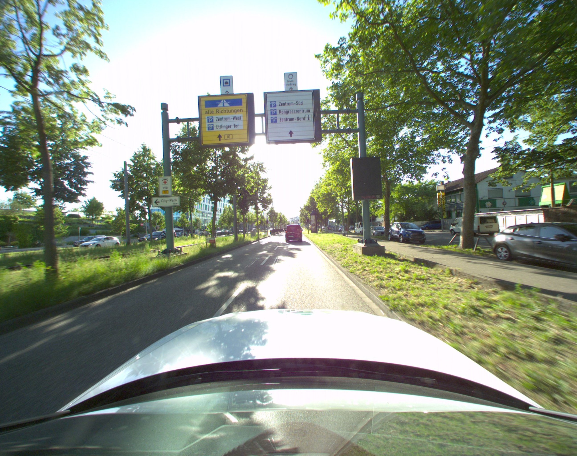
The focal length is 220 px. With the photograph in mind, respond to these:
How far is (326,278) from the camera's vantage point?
251 inches

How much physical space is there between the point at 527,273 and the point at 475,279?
184 centimetres

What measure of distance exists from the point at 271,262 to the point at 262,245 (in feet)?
30.2

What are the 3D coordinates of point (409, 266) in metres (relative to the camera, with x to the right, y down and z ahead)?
(3.66, 1.22, 6.74)

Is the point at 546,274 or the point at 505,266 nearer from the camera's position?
the point at 546,274

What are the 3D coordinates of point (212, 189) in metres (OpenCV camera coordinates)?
(-4.71, -2.13, 12.68)

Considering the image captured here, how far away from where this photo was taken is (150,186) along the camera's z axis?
1071 inches

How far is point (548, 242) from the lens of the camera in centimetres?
644

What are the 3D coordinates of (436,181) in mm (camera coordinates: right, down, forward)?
(27845, -8616, 41647)

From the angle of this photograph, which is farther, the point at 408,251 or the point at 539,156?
the point at 539,156

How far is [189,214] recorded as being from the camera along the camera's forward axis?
34988 mm

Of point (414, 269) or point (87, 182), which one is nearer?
point (414, 269)

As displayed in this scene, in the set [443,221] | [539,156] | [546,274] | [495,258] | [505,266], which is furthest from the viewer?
[443,221]

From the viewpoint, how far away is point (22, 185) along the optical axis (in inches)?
509

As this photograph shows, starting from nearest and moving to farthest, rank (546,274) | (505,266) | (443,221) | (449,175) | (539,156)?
(546,274) → (505,266) → (449,175) → (539,156) → (443,221)

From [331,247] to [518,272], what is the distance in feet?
29.6

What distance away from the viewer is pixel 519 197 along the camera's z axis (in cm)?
3250

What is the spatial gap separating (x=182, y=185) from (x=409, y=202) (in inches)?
1612

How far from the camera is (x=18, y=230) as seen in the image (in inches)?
1452

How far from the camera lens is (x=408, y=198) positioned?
41.2m

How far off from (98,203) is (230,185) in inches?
2118

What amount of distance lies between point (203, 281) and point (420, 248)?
10340 millimetres

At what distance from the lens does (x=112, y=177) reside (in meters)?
23.8
